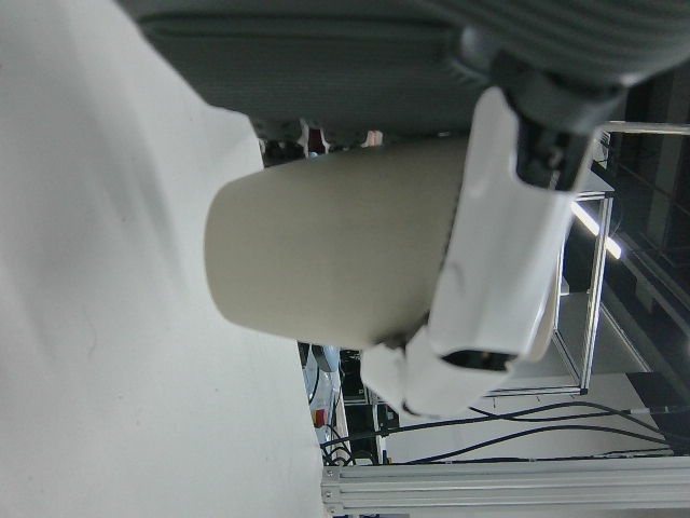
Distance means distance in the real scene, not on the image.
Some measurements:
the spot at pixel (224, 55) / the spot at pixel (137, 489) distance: 23.1cm
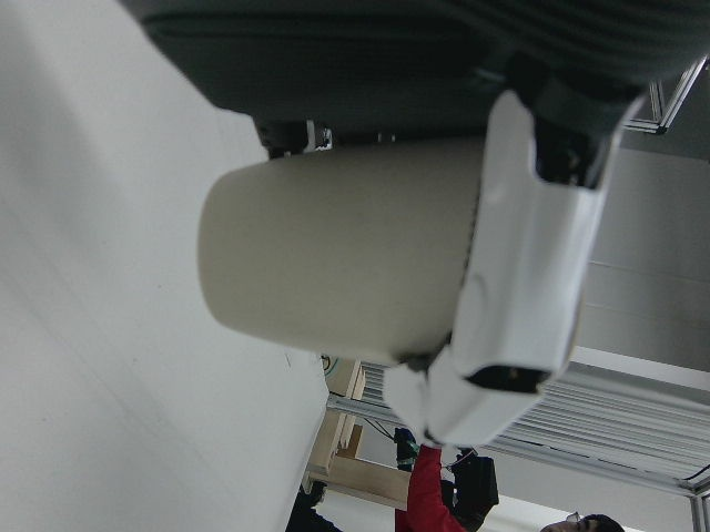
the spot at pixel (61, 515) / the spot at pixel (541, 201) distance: 45.5cm
